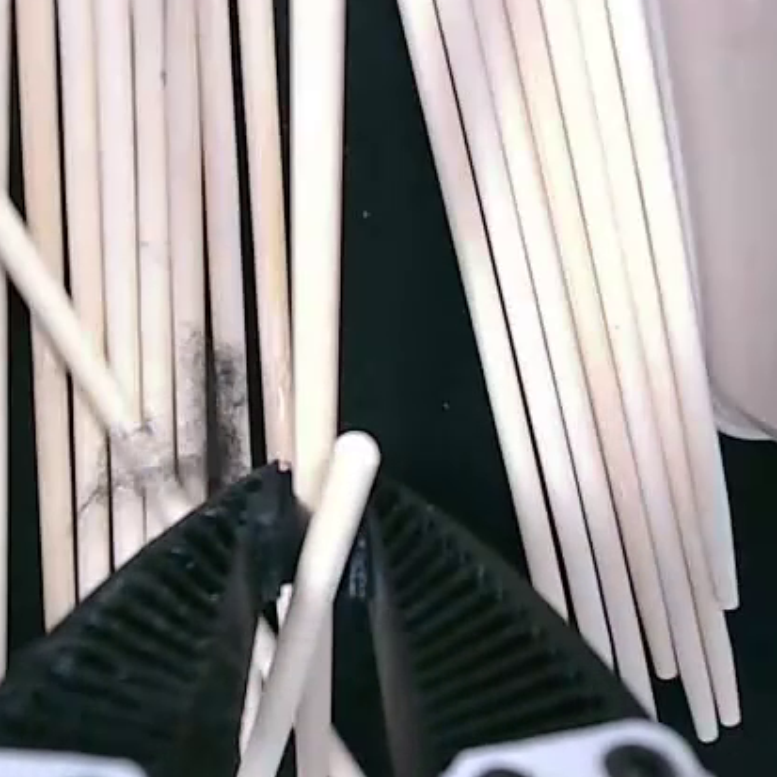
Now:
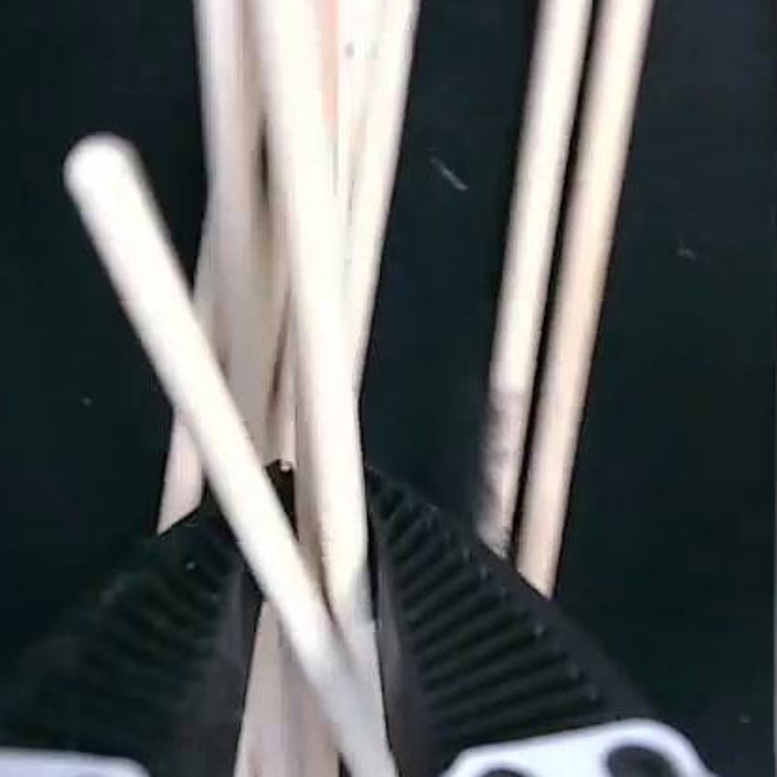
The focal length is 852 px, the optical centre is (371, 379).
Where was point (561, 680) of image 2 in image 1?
on the gripper
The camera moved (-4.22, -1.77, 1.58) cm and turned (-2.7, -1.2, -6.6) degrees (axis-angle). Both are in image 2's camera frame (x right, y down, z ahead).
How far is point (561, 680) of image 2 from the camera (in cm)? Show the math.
Match in image 1: it moves with the camera, so can't triangulate
Depth by eye ~ 9.1 cm
